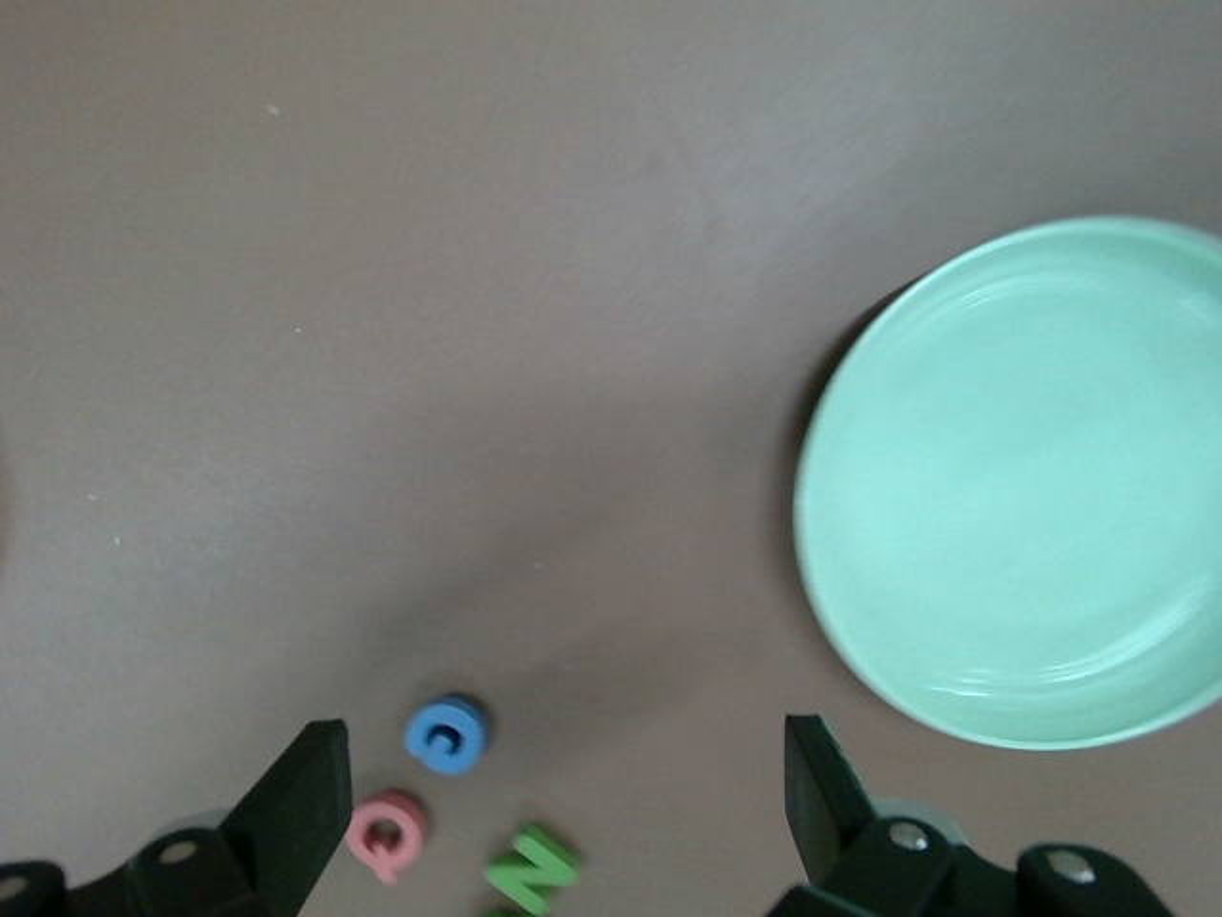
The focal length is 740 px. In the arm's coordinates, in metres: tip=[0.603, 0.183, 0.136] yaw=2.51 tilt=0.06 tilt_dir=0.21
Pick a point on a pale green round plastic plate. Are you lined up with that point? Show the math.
Pale green round plastic plate: at (1032, 488)
Where the gripper would land: (599, 553)
Error right in the image ~ 0.172 m
Error up in the image ~ 0.026 m
Image right, in the arm's axes = (cos(yaw), sin(yaw)) = (cos(2.51), sin(2.51)) = (-0.807, 0.590)
Image up, in the arm's axes = (-sin(yaw), cos(yaw)) = (-0.590, -0.807)
Move = error right * image right + error up * image up = 0.172 * (-0.807, 0.590) + 0.026 * (-0.590, -0.807) = (-0.154, 0.080) m
New position = tip + move = (0.603, 0.183) + (-0.154, 0.080) = (0.449, 0.263) m
Length of the move = sqrt((-0.154)**2 + 0.080**2) = 0.174 m
Lined up (within 0.02 m)? 0.174 >= 0.02, so no
